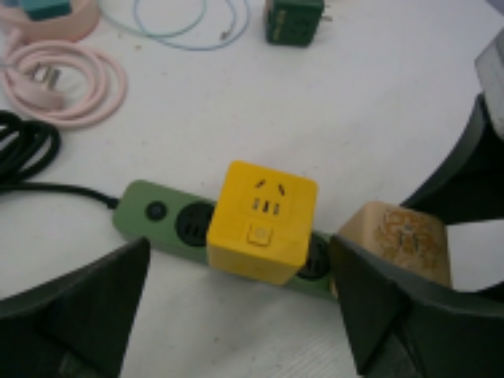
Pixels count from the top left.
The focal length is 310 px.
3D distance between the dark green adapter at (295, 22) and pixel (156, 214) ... 11 inches
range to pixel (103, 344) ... 4 inches
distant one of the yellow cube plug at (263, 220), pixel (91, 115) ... pixel (91, 115)
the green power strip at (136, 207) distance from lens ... 9 inches
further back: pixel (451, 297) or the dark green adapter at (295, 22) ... the dark green adapter at (295, 22)
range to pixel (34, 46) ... 12 inches
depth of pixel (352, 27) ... 16 inches
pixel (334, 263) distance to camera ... 6 inches
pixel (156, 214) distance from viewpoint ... 9 inches
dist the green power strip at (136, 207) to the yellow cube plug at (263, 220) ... 5 inches
